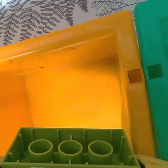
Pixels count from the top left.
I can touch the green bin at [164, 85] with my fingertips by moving 5cm to the right, 4cm up and 1cm forward.
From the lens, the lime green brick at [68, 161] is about 8cm away.
